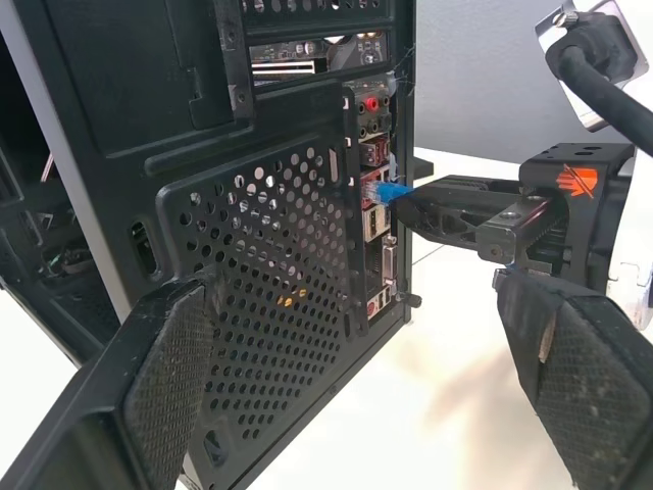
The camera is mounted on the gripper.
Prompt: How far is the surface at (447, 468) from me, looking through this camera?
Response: 221 millimeters

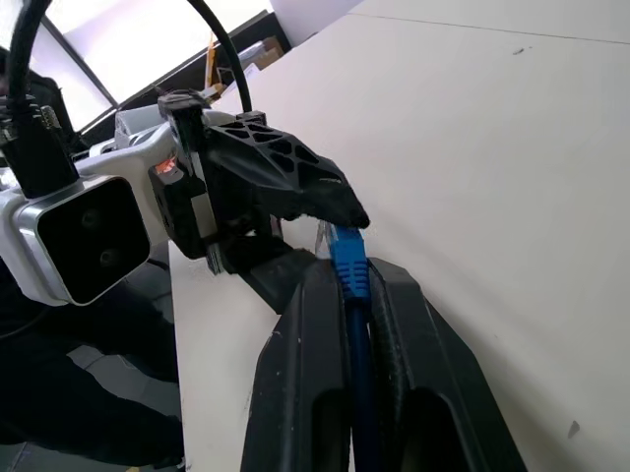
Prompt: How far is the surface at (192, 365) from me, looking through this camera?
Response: 264 millimeters

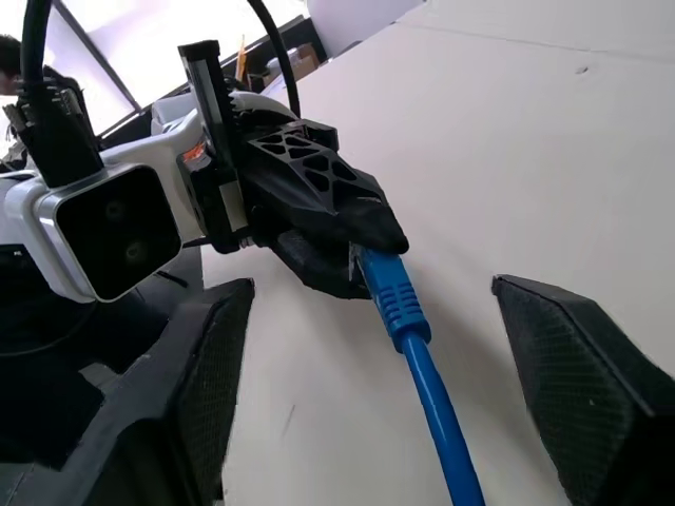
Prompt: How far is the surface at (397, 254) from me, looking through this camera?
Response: 120 millimeters

